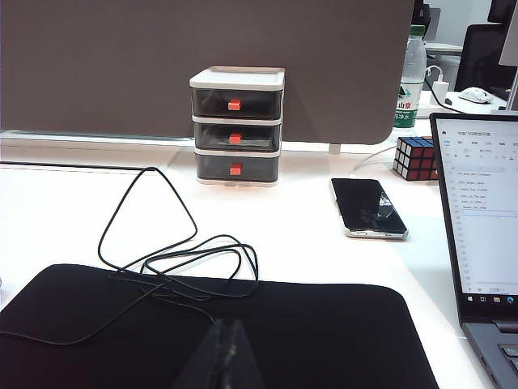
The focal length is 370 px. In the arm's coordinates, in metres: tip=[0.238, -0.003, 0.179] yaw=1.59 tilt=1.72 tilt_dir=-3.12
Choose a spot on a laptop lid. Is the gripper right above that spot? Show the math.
Laptop lid: pixel (475, 145)
Where the gripper would land: below the image
Gap right in the image ~ 0.221 m
Gap up in the image ~ 0.297 m
Image right, in the arm's axes = (cos(yaw), sin(yaw)) = (cos(1.59), sin(1.59)) = (-0.019, 1.000)
Image up, in the arm's axes = (-sin(yaw), cos(yaw)) = (-1.000, -0.019)
Move = gap right * image right + gap up * image up = 0.221 * (-0.019, 1.000) + 0.297 * (-1.000, -0.019) = (-0.301, 0.215) m
Target = tip + move = (0.238, -0.003) + (-0.301, 0.215) = (-0.063, 0.212) m
Distance to move = sqrt((-0.301)**2 + 0.215**2) = 0.370 m
Lined up (within 0.02 m)? 0.370 >= 0.02, so no
